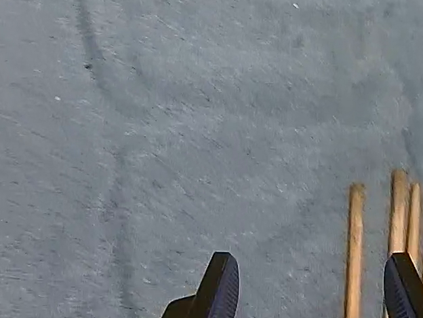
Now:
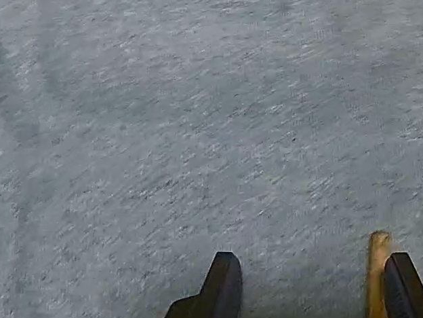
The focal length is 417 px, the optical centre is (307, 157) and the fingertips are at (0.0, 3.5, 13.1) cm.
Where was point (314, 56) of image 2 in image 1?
[318, 76]
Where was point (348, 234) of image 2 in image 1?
[336, 184]
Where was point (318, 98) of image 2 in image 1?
[320, 102]
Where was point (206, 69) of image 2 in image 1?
[250, 78]
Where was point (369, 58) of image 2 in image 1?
[353, 80]
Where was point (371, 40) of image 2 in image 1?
[355, 68]
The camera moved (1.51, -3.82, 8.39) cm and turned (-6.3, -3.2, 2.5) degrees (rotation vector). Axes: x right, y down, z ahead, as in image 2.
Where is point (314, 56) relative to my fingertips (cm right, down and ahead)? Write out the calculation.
Match in image 1: (318, 76)
Lens distortion: small
Corrected for the turn = (318, 76) rotated by (6.3, 3.2, -2.5) degrees = (337, 26)
Disparity in y = 26 - 56 = -30 px
Pixels from centre = 26 - 157 = -131 px
Depth = (focal length * move down - pixels from centre * move ahead) / disparity = (417 * (-3.82) - (-131) * 8.39) / (-30) = (-1592.94 - (-1099.09)) / (-30) = -493.85 / (-30) = 16.5 cm
Right of the camera = (x - centre x) * depth / focal length = (314 - 307) * 16.5 / 417 = 0.3 cm
Down from the camera = (y - centre y) * depth / focal length = (56 - 157) * 16.5 / 417 = -4.0 cm
Offset = (right, down, depth) - fingertips = (0.3, -4.0, 16.5) - (0.0, 3.5, 13.1) = (0.3, -7.5, 3.4) cm
If I closed now, would that point be between the fingertips? no
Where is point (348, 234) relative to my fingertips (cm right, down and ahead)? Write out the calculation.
Match in image 1: (336, 184)
Lens distortion: small
Corrected for the turn = (336, 184) rotated by (6.3, 3.2, -2.5) degrees = (360, 136)
Disparity in y = 136 - 234 = -98 px
Pixels from centre = 136 - 157 = -21 px
Depth = (focal length * move down - pixels from centre * move ahead) / disparity = (417 * (-3.82) - (-21) * 8.39) / (-98) = (-1592.94 - (-176.19)) / (-98) = -1416.75 / (-98) = 14.5 cm
Right of the camera = (x - centre x) * depth / focal length = (348 - 307) * 14.5 / 417 = 1.4 cm
Down from the camera = (y - centre y) * depth / focal length = (234 - 157) * 14.5 / 417 = 2.7 cm
Offset = (right, down, depth) - fingertips = (1.4, 2.7, 14.5) - (0.0, 3.5, 13.1) = (1.4, -0.8, 1.4) cm
If I closed now, would that point be between the fingertips? maybe
